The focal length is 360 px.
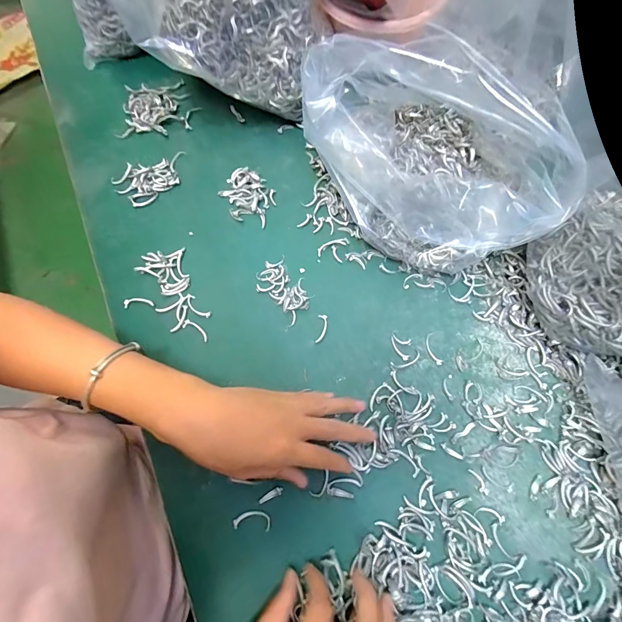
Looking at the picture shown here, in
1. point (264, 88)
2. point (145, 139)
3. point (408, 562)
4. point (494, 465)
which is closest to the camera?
point (408, 562)

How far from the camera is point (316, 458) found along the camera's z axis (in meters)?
0.271

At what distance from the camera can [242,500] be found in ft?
0.988

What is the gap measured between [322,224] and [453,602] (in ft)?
1.170

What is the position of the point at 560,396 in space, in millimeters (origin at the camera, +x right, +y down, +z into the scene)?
(235, 81, 335)

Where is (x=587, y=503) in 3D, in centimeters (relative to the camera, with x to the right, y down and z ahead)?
(23.5, 16.4, 30.2)

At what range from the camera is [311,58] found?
0.308 m

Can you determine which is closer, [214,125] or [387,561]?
[387,561]

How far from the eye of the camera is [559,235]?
0.335 meters

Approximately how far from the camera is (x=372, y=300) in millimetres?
365

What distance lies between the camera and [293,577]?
275mm

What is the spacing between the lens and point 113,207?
0.404 m

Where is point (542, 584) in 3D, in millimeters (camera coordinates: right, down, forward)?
(184, 218, 283)

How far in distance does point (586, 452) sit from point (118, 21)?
69.1 centimetres

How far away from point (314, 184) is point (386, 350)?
208 mm

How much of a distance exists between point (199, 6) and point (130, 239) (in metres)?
0.252

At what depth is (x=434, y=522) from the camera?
0.296 metres

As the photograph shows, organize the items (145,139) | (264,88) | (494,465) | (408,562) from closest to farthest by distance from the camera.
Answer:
(408,562) → (494,465) → (264,88) → (145,139)

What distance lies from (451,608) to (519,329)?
0.246m

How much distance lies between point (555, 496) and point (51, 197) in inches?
65.15

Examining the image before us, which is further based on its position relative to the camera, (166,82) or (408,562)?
(166,82)

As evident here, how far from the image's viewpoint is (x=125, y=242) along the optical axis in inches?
15.30
